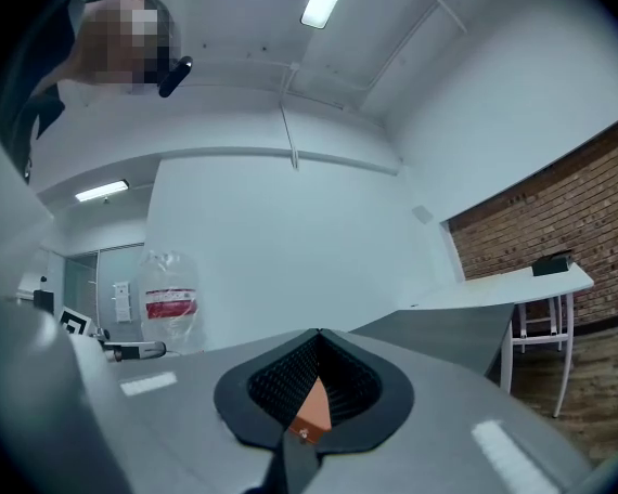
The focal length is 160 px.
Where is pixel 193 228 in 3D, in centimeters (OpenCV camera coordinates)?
(-65.0, -10.9, 83.1)

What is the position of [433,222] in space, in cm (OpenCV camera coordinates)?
(118.2, -24.4, 132.3)

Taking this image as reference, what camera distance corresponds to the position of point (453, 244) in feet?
4.094

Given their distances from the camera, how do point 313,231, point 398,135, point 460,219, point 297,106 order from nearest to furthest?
point 313,231 → point 460,219 → point 297,106 → point 398,135

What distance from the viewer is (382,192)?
4.481ft

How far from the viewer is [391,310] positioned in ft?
3.388

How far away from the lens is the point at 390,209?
132.8 cm

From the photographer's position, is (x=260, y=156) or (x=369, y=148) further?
(x=369, y=148)

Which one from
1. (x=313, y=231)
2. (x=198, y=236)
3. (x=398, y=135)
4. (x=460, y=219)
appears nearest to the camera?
(x=198, y=236)

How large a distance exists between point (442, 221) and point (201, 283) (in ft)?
6.327

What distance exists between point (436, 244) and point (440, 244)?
42mm

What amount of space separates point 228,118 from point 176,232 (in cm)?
99.2

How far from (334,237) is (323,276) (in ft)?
0.897

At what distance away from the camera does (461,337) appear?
0.386 meters

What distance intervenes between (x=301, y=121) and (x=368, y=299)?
156.5 cm

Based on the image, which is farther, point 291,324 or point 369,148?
point 369,148

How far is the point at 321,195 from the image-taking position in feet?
3.764

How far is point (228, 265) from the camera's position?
83.7 centimetres

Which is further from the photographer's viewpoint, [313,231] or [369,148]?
[369,148]

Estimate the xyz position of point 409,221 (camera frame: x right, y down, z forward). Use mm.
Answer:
(927, -244, 1363)

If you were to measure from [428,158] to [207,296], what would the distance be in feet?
6.835

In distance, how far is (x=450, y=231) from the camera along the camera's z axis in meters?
1.284

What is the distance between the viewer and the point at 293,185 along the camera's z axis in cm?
110.4
